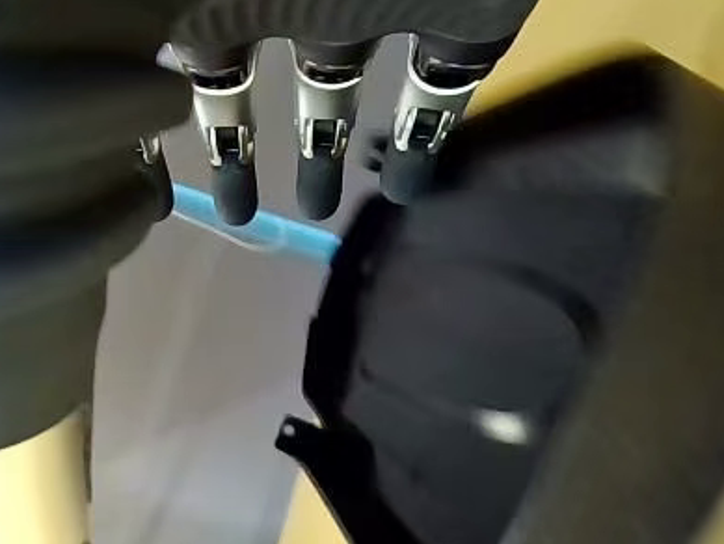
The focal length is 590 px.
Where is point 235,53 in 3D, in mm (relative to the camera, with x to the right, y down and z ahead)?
(-27, -47, 126)

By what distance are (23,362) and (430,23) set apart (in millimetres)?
70

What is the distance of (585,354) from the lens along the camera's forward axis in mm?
187

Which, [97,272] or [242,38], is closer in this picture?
[97,272]

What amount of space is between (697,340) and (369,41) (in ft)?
0.302

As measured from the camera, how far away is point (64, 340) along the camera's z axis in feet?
0.209

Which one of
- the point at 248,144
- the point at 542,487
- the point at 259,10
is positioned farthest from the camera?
the point at 248,144

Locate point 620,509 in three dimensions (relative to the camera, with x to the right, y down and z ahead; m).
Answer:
(0.056, 0.052, 0.134)

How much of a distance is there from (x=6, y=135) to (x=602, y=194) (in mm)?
177

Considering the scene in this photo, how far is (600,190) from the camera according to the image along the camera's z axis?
19.1 centimetres

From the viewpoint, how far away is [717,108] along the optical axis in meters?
0.141

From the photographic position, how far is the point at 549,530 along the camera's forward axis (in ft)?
0.423

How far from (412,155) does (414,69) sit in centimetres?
2.6

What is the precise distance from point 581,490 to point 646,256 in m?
0.050

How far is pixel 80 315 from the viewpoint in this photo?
0.064 metres

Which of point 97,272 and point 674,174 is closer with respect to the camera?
point 97,272

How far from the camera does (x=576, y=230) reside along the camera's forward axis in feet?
0.654

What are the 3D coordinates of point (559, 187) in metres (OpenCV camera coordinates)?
(0.063, -0.027, 0.203)

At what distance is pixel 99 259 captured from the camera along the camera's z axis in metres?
0.059

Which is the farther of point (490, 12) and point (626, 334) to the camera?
point (626, 334)

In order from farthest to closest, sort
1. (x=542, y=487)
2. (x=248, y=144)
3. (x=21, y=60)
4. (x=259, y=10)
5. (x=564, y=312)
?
(x=564, y=312), (x=248, y=144), (x=542, y=487), (x=259, y=10), (x=21, y=60)

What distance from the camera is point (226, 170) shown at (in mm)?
163
